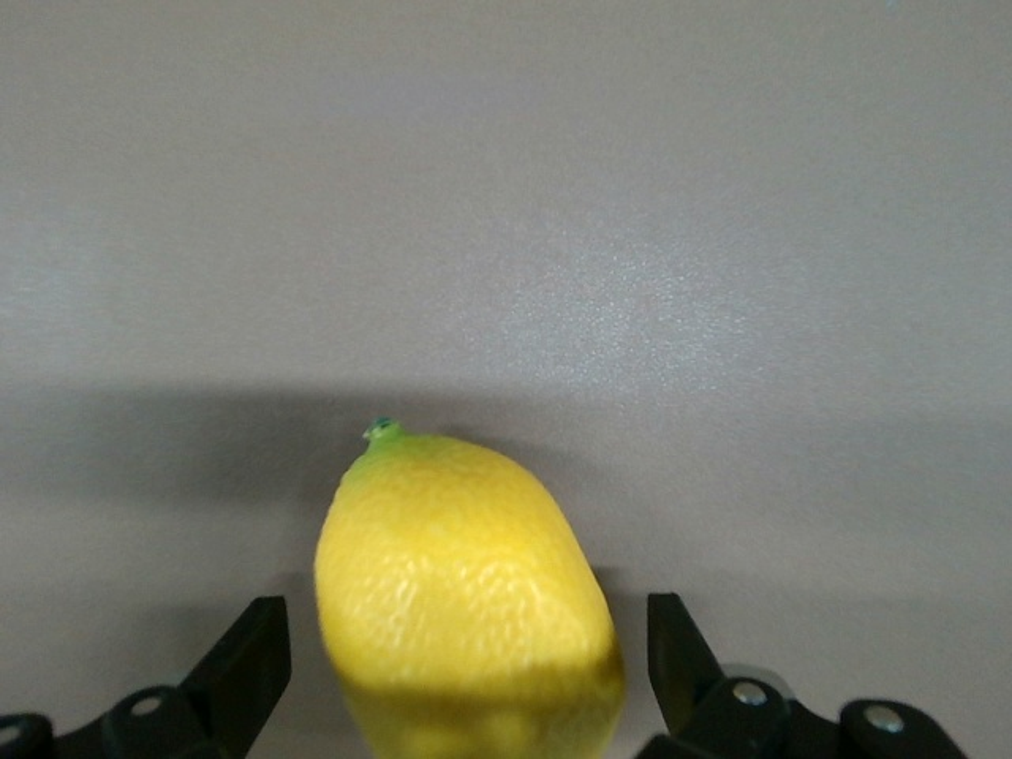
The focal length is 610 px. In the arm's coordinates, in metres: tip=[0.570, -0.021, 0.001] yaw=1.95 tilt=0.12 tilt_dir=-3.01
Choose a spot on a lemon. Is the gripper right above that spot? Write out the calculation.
Lemon: at (468, 631)
Where the gripper would land: (469, 604)
Offset right in the picture ≈ 0.001 m
Offset up in the picture ≈ 0.013 m (measured parallel to the ground, though from here the point appears below the landing spot)
Picture right, in the arm's axes = (cos(yaw), sin(yaw)) = (cos(1.95), sin(1.95)) = (-0.370, 0.929)
Picture up, in the arm's axes = (-sin(yaw), cos(yaw)) = (-0.929, -0.370)
Move = offset right × picture right + offset up × picture up = 0.001 × (-0.370, 0.929) + 0.013 × (-0.929, -0.370) = (-0.012, -0.004) m
Target = tip + move = (0.570, -0.021) + (-0.012, -0.004) = (0.558, -0.025) m
Length of the move = √((-0.012)² + (-0.004)²) = 0.013 m
Lined up (within 0.02 m)? 0.013 < 0.02, so yes
